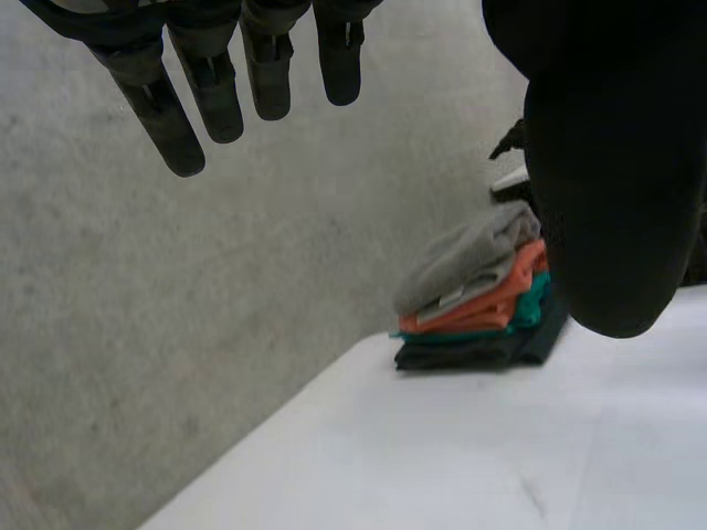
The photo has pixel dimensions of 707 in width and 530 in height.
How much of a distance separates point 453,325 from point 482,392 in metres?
0.108

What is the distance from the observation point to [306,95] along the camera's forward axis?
1030 mm

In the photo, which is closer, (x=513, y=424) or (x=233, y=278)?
(x=513, y=424)

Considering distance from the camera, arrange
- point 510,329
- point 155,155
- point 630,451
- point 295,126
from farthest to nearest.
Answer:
point 295,126 > point 155,155 > point 510,329 > point 630,451

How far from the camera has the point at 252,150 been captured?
87.4 cm

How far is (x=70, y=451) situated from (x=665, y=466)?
65.3 cm

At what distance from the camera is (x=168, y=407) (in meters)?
0.654

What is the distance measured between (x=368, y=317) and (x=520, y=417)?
1.894ft

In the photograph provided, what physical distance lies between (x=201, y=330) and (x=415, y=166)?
34.10 inches

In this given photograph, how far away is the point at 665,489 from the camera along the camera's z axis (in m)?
0.322

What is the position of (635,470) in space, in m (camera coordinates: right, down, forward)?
(0.228, 0.164, 0.348)

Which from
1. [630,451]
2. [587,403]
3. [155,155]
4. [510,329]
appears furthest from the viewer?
[155,155]

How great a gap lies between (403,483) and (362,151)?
87.9 cm

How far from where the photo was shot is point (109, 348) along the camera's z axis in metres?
0.611

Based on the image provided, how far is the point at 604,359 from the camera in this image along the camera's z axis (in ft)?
1.686

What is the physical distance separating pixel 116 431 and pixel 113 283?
0.209 meters

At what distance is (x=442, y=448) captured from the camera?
0.478 metres

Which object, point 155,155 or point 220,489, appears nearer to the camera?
point 220,489

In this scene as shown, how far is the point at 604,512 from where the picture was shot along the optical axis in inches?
12.74

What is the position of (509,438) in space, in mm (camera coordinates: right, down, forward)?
(161, 177, 447)

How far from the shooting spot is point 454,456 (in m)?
0.456

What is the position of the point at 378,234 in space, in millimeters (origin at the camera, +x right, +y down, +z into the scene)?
(61, -88, 1123)

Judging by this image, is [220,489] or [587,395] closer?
[587,395]
